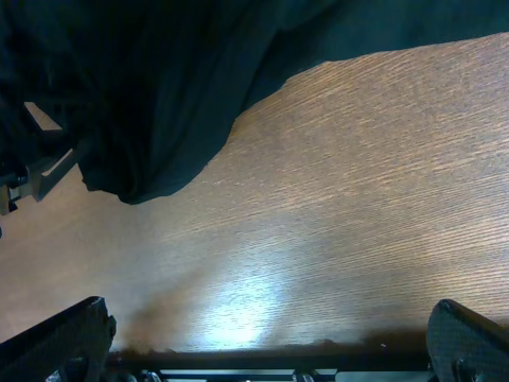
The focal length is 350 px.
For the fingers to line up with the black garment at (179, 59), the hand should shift 7.8 cm left.
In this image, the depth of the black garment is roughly 29.3 cm.
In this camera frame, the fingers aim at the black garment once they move up.
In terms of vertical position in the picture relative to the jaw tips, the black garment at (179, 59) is further up.
